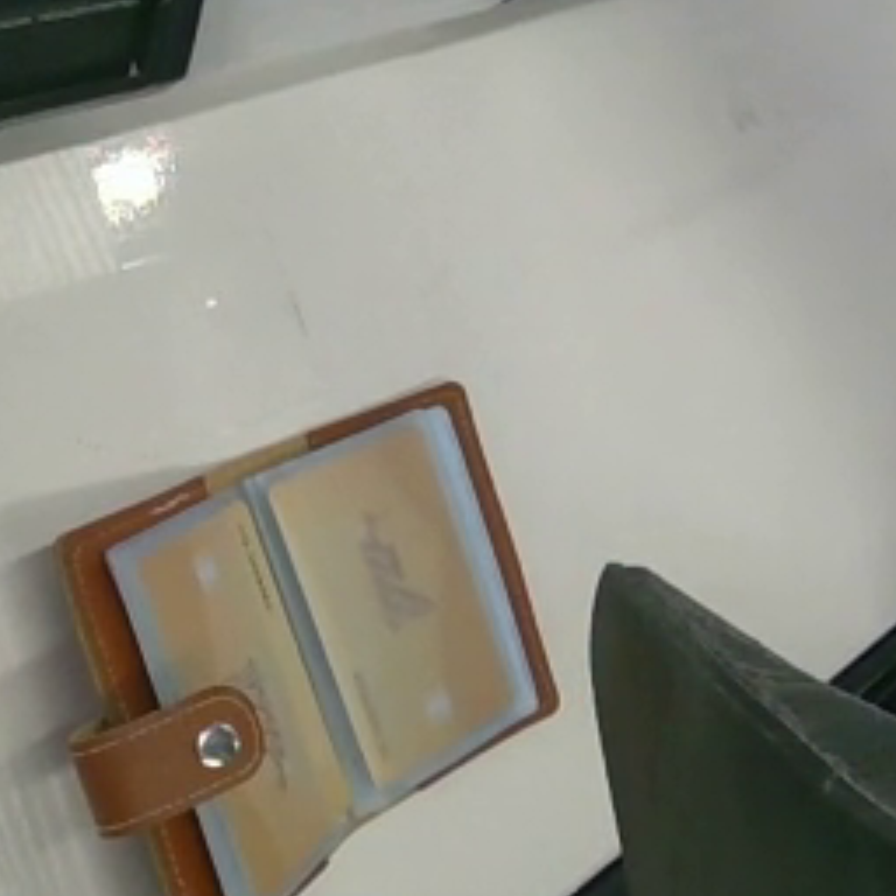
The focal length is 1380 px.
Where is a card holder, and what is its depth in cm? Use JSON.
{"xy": [162, 764], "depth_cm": 28.7}
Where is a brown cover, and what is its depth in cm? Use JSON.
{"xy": [82, 554], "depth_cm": 30.3}
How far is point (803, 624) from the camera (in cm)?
50.2
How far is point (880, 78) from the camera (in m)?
0.582
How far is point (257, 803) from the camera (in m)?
0.327
